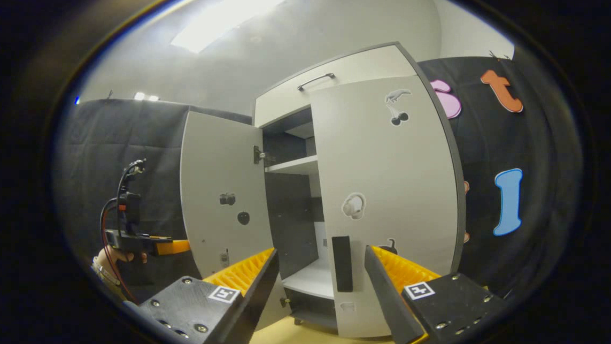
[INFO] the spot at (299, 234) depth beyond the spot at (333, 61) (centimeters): 20
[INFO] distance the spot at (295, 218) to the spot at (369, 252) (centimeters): 51
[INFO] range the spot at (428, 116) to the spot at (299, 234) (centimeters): 60
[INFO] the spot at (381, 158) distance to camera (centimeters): 30
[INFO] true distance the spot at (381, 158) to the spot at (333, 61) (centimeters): 37
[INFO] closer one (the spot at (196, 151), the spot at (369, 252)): spot at (369, 252)
